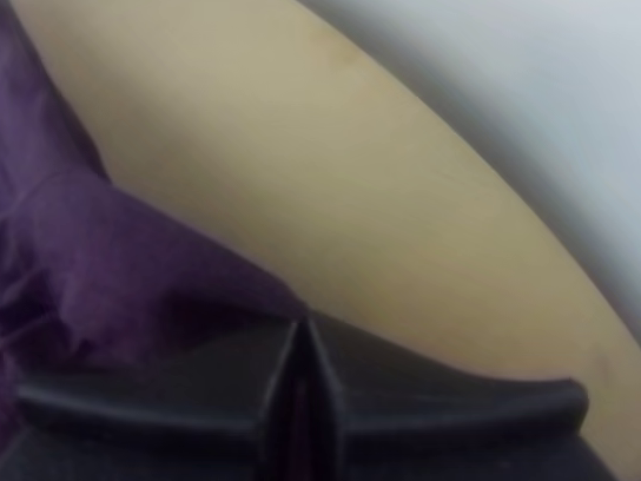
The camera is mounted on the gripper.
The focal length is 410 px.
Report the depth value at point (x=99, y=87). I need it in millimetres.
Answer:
approximately 232 millimetres
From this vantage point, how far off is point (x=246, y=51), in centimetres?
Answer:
approximately 25.6 centimetres
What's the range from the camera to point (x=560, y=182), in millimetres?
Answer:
approximately 338 millimetres
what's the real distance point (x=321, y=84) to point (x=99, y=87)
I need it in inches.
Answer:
approximately 6.0 inches
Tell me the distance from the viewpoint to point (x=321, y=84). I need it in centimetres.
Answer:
approximately 25.5 centimetres
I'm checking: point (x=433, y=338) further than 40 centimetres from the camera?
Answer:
no
